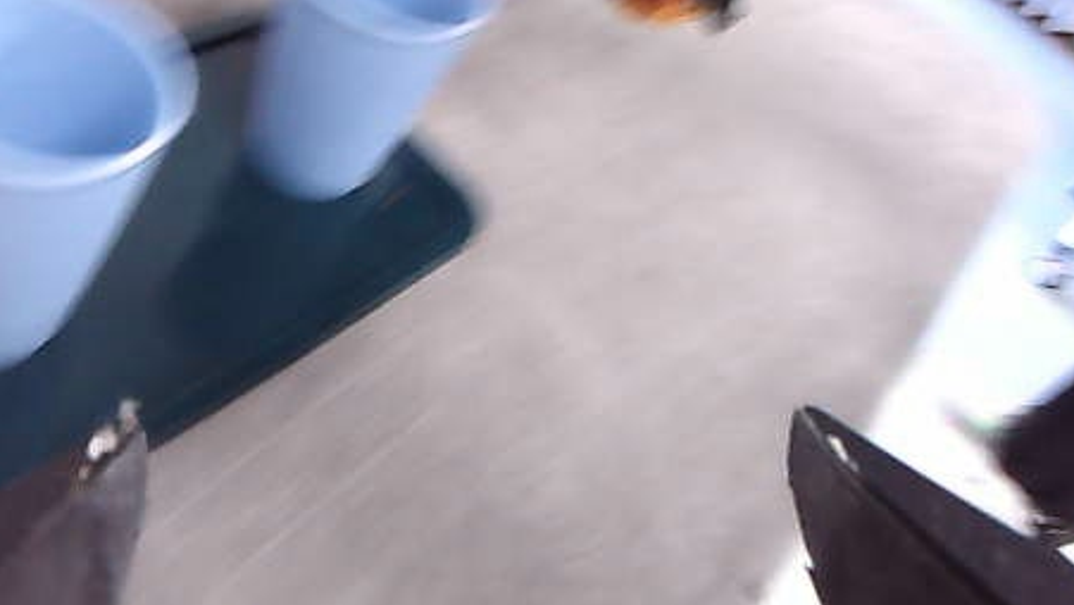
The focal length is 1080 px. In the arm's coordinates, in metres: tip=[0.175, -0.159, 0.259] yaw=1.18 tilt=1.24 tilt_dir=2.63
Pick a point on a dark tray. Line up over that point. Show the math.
Dark tray: pixel (379, 246)
Where the gripper would land: below the image
Gap right in the image ≈ 0.041 m
Gap up in the image ≈ 0.279 m
Image right, in the arm's axes = (cos(yaw), sin(yaw)) = (cos(1.18), sin(1.18)) = (0.381, 0.925)
Image up, in the arm's axes = (-sin(yaw), cos(yaw)) = (-0.925, 0.381)
Move = gap right × image right + gap up × image up = 0.041 × (0.381, 0.925) + 0.279 × (-0.925, 0.381) = (-0.242, 0.144) m
Target = tip + move = (0.175, -0.159) + (-0.242, 0.144) = (-0.067, -0.015) m
Length of the move = √((-0.242)² + 0.144²) = 0.282 m
Lined up before moving (within 0.02 m)? 0.282 ≥ 0.02, so no
